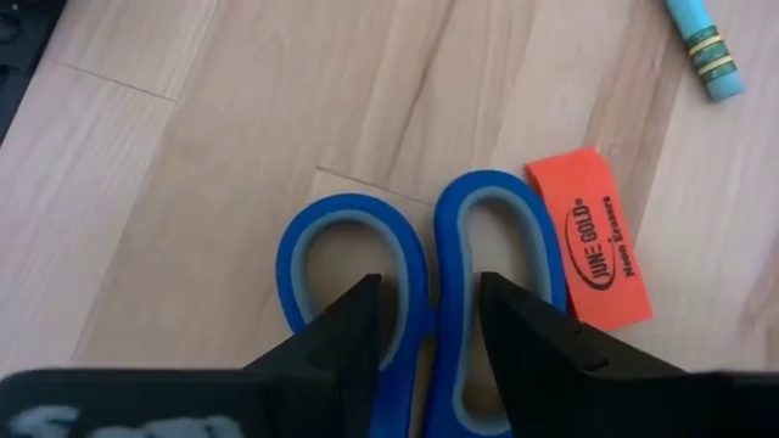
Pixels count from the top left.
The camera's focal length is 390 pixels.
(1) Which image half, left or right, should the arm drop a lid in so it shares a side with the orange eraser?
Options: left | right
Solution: right
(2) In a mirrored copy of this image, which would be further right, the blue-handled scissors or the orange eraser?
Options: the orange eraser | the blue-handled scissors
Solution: the blue-handled scissors
